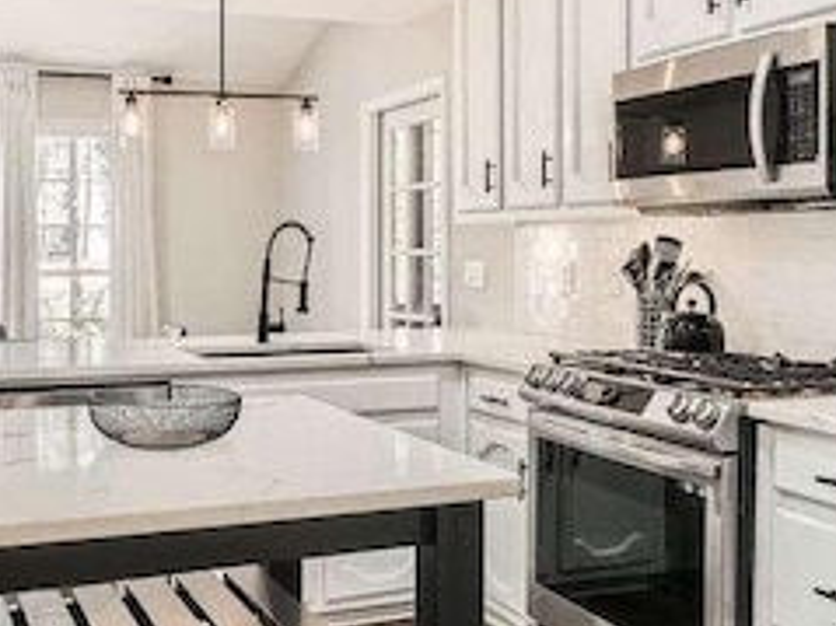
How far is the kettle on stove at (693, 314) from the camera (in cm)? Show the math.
Edge pixels: (695, 272), (695, 354)
Physical size ≈ 24.7 cm
Size in the image = 354 - 272 = 82 px
Focal length ≈ 1040 px
Depth = focal length × physical size / size in the image = 1040 × 24.7 / 82 = 313.3 cm
